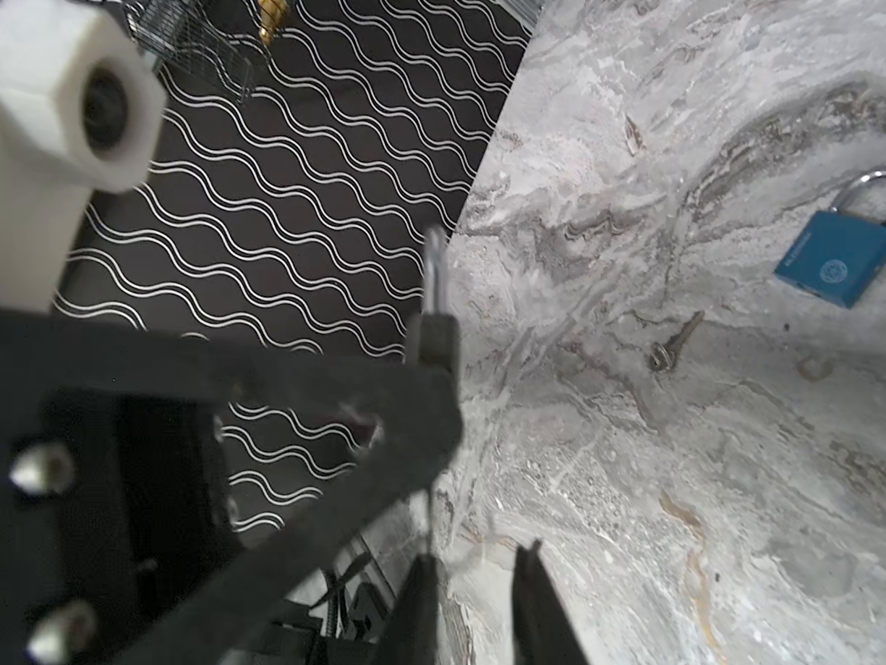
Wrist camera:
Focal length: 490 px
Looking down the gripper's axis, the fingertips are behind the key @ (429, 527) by 233 millimeters.
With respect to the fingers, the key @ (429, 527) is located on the left.
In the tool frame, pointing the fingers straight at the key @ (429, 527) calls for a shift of 36 millimeters left and 265 millimeters down.
